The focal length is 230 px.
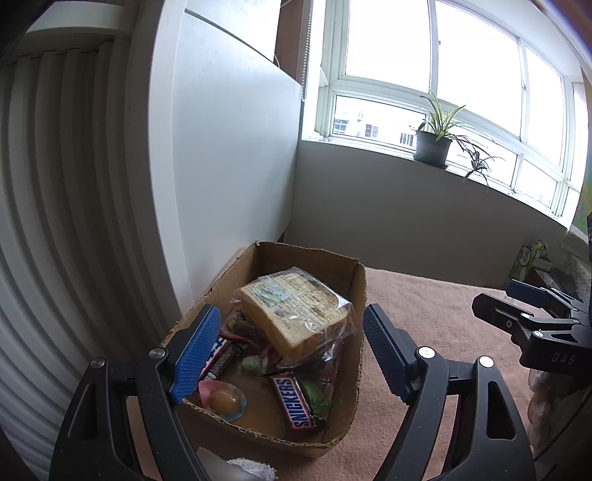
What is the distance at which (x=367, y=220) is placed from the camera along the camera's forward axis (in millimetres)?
816

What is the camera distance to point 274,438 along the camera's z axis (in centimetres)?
11.1

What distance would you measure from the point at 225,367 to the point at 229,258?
23.9cm

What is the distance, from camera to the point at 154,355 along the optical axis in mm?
67

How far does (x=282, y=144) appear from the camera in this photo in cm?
59.3

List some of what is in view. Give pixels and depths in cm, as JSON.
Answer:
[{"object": "bagged bread loaf", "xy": [296, 313], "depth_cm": 21.8}, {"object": "open cardboard box", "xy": [267, 439], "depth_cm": 10.9}, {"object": "jelly cup", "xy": [224, 397], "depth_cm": 16.8}, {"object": "potted plant", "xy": [433, 144], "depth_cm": 63.4}, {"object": "green packet", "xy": [316, 394], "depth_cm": 18.4}]

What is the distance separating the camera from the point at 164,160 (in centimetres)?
19.1

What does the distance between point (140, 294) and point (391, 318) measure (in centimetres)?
37.6

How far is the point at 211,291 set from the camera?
0.244 m

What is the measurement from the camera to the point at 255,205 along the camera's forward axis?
1.641 feet

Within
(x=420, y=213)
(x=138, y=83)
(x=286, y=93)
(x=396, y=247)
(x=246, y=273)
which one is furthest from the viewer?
(x=396, y=247)

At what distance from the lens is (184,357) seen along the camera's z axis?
0.070 m

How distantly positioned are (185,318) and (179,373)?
0.154 meters

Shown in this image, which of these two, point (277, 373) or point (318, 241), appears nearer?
point (277, 373)

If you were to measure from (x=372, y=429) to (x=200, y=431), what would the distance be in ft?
0.536

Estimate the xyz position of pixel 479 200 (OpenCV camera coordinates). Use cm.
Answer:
(73.5, -17.8, 65.4)

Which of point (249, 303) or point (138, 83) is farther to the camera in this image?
point (249, 303)

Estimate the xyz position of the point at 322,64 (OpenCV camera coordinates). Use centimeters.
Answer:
(19.6, -116.3, 111.2)
